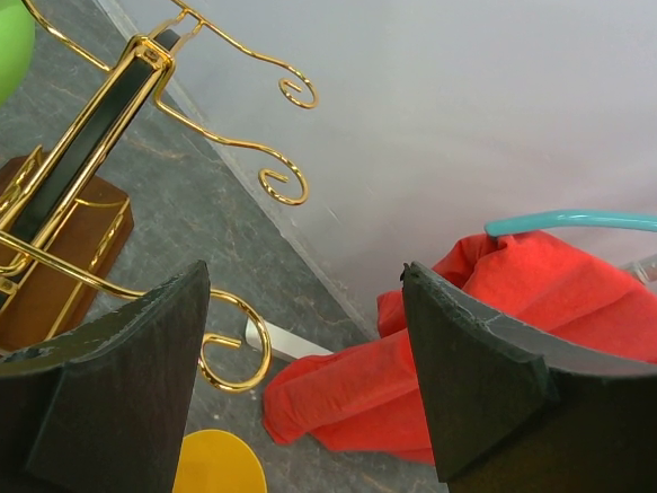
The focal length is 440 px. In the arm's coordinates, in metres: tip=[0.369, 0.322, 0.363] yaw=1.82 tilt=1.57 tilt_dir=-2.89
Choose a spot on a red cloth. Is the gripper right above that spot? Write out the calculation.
Red cloth: pixel (353, 397)
Where the gripper would land: (41, 453)
Gap right in the image: about 0.203 m
Gap up in the image: about 0.045 m
Image right, in the arm's axes = (cos(yaw), sin(yaw)) = (cos(1.82), sin(1.82)) = (-0.247, 0.969)
Image up, in the arm's axes = (-sin(yaw), cos(yaw)) = (-0.969, -0.247)
Move = gap right * image right + gap up * image up = 0.203 * (-0.247, 0.969) + 0.045 * (-0.969, -0.247) = (-0.094, 0.186) m
New position = tip + move = (0.369, 0.322) + (-0.094, 0.186) = (0.275, 0.508) m
Length of the move = sqrt((-0.094)^2 + 0.186^2) = 0.208 m
Lined up (within 0.02 m)? 0.208 >= 0.02, so no
